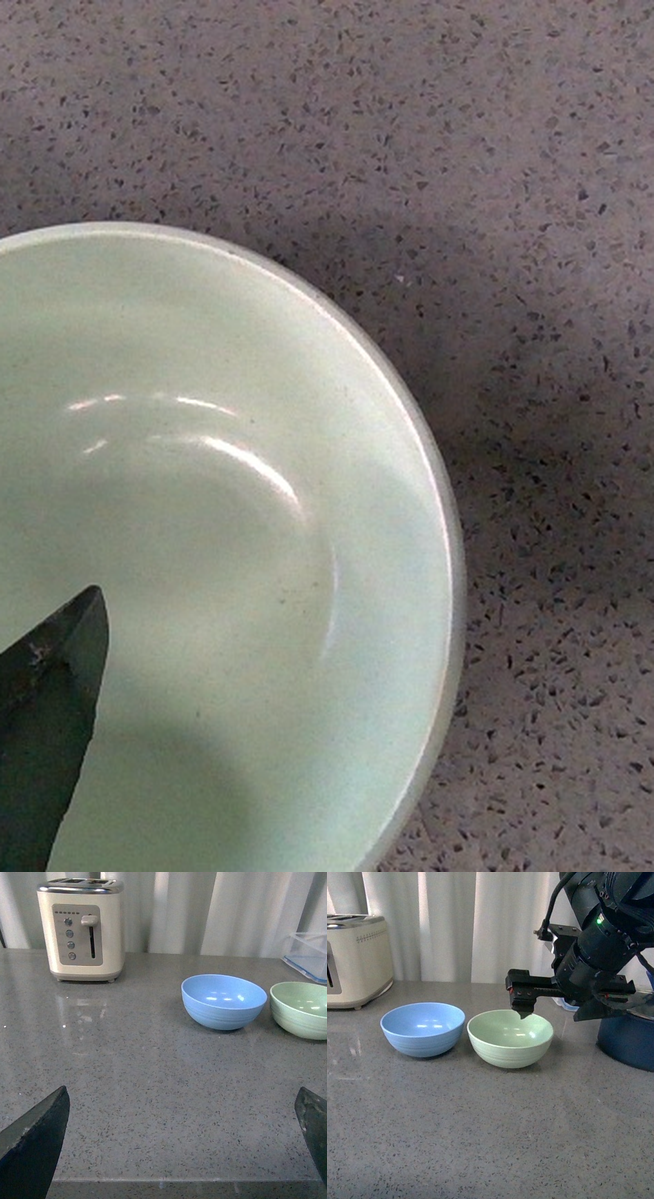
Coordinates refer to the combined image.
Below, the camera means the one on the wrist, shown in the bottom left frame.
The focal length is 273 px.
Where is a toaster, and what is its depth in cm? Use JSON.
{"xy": [81, 930], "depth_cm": 49.4}
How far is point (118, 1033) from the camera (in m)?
0.415
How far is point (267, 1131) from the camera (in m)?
0.270
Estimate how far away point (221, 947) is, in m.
0.789
